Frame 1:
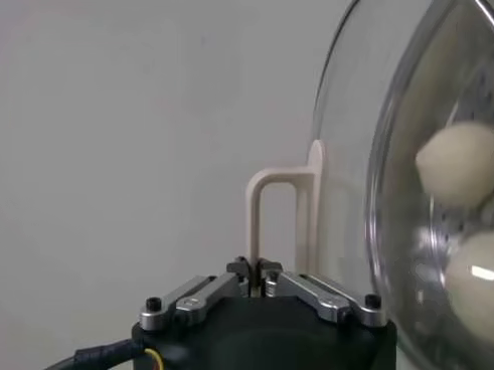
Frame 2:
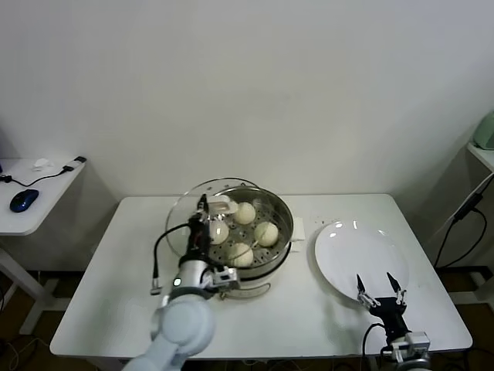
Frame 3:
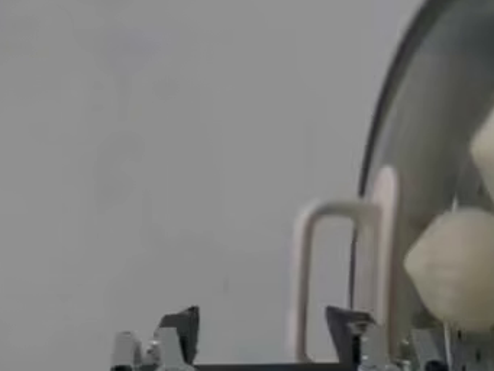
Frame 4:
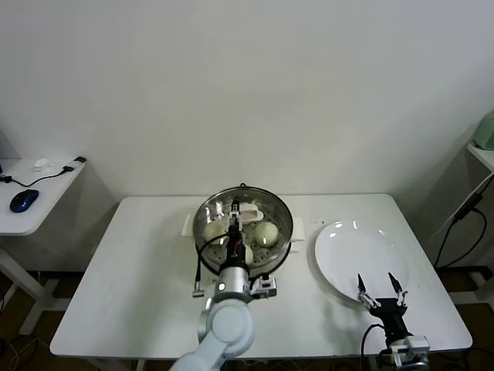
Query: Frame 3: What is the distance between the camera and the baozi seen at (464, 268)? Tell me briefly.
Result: The camera is separated from the baozi seen at (464, 268) by 11 inches.
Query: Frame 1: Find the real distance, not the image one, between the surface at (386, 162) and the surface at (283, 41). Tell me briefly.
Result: The Euclidean distance from the surface at (386, 162) to the surface at (283, 41) measures 11 inches.
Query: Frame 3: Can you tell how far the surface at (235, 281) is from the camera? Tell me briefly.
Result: The surface at (235, 281) sits 21 inches from the camera.
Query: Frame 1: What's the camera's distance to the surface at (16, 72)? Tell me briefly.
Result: The estimated depth of the surface at (16, 72) from the camera is 21 inches.
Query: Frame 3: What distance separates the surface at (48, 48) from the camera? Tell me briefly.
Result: The range from the camera to the surface at (48, 48) is 21 inches.
